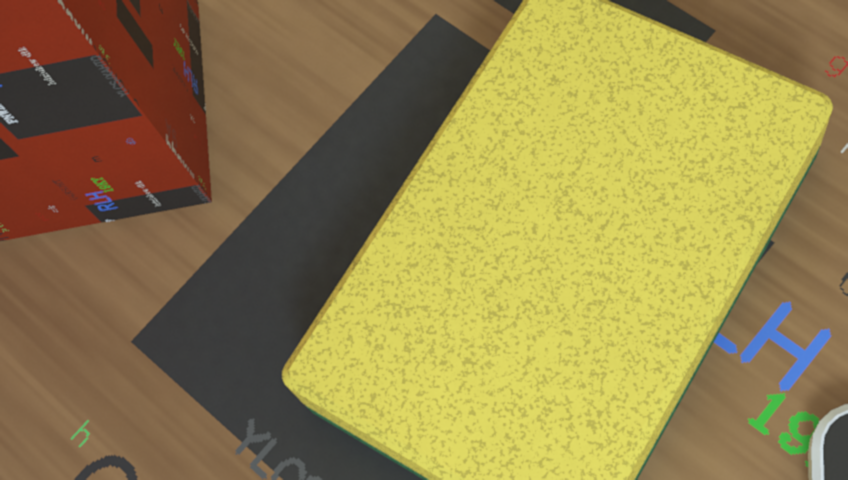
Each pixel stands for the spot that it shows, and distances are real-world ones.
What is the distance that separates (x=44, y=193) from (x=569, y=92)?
12.2 centimetres

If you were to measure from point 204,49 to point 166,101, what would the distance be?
0.05 meters

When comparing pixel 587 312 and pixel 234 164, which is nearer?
pixel 587 312

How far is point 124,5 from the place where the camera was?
0.26 meters

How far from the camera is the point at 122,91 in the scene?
249mm

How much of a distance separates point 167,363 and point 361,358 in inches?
2.26

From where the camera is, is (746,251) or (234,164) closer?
(746,251)

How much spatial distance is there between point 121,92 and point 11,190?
0.05 metres

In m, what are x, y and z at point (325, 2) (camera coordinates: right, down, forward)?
(-0.025, -0.061, 0.318)

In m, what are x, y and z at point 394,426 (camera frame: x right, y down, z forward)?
(-0.006, 0.037, 0.248)

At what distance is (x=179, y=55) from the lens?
0.967 ft

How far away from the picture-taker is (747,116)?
262 millimetres

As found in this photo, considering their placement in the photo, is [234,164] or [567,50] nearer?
[567,50]

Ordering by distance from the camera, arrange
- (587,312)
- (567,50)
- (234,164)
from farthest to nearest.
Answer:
(234,164), (567,50), (587,312)

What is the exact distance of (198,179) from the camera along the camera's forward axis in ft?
0.96

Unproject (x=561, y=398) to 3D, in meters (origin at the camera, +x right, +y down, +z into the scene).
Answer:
(0.027, 0.031, 0.245)

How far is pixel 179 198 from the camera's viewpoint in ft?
0.97

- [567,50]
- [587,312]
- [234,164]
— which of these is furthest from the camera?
[234,164]

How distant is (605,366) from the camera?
24.6cm

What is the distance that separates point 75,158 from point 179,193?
30mm

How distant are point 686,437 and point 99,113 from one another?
5.54 inches

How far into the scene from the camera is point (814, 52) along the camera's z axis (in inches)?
11.51

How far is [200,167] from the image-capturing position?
296 mm
